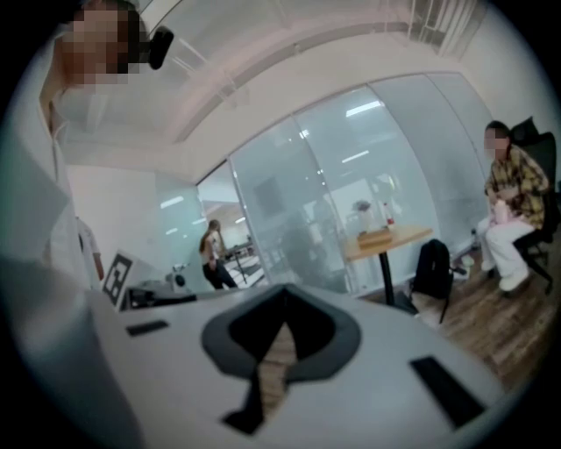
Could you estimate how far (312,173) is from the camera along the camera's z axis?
139.5 centimetres

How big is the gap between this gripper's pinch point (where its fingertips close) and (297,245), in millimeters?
1445

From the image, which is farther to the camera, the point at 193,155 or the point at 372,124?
the point at 193,155

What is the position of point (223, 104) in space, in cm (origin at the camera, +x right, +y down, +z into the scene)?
(-102.4, -205.6, 175.9)

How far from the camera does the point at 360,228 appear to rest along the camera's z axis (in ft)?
4.12

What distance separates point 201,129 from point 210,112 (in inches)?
14.52

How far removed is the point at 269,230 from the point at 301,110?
5.209 ft

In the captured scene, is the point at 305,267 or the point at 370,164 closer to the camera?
the point at 370,164

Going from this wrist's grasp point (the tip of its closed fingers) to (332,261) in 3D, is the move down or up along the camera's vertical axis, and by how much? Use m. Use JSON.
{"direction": "down", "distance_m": 0.399}

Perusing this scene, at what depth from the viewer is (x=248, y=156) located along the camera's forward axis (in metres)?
1.69

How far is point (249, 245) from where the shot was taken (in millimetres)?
2044

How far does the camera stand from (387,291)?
0.89m

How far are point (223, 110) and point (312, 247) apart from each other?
2624 millimetres

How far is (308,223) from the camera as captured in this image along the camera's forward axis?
4.769ft

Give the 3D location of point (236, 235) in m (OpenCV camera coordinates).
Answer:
(-0.798, 0.246, 2.216)

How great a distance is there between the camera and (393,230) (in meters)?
0.89

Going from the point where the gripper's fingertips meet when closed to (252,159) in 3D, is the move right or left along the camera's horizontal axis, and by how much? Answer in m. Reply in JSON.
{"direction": "left", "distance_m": 0.387}

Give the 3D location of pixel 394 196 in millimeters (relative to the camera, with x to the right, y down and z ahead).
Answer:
(1137, -249, 1093)

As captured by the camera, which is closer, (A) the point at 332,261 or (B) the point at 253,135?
(A) the point at 332,261

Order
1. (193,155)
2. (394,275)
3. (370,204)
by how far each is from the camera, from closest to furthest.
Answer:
(370,204) → (394,275) → (193,155)

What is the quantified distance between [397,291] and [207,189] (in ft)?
10.13

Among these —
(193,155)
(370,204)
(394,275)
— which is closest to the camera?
(370,204)

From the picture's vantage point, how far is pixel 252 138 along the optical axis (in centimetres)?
162.4

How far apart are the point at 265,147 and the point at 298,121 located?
53.8cm

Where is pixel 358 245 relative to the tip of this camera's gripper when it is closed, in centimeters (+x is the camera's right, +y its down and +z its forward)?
(56.5, 12.6, 76.5)

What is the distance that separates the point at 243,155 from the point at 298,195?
3.308 feet

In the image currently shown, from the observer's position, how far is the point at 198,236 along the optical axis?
184.8 centimetres
